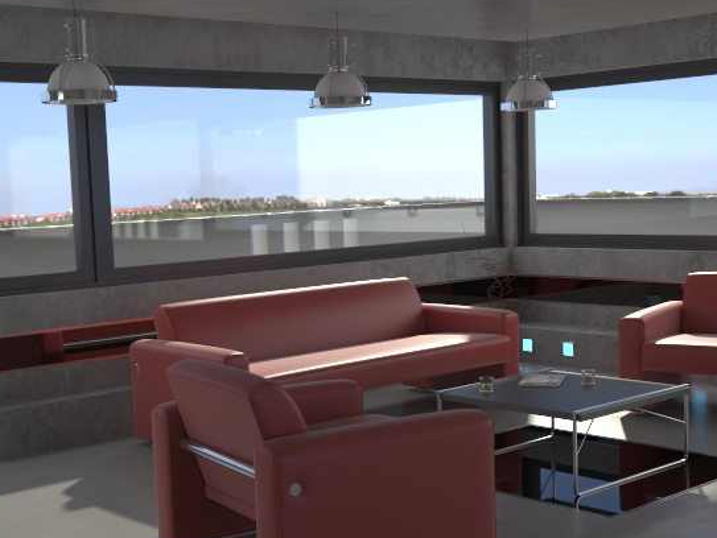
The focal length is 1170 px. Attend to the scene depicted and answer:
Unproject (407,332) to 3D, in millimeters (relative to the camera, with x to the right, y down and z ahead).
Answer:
(357, 473, 8621)

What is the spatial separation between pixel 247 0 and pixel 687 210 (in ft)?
15.1

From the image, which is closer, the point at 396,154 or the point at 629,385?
the point at 629,385

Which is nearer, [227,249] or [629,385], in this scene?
[629,385]

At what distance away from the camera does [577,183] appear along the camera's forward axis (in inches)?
409

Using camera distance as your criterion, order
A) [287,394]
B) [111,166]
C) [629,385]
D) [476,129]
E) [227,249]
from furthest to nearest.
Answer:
[476,129] → [227,249] → [111,166] → [629,385] → [287,394]

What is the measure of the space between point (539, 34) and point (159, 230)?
315 cm

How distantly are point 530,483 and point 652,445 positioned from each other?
116 cm

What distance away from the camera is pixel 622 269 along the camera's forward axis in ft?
32.5

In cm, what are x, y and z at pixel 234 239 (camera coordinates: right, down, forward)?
(-94, -22, 882)

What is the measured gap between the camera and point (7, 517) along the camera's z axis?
5.79 meters

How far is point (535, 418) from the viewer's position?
7.83 metres

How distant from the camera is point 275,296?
7955mm

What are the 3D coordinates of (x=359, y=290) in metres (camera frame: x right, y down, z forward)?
(0.01, 0.16, 8.45)

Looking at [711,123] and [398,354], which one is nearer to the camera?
[398,354]

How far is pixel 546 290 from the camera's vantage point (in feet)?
34.4

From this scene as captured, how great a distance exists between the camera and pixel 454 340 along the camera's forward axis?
793 centimetres

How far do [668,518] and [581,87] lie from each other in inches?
216

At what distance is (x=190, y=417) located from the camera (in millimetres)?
4978

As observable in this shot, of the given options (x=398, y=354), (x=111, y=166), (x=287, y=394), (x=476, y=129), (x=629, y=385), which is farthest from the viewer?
(x=476, y=129)

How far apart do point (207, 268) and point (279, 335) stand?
1.06m

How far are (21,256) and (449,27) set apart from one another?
3.27 metres

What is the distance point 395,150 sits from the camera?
9938 mm
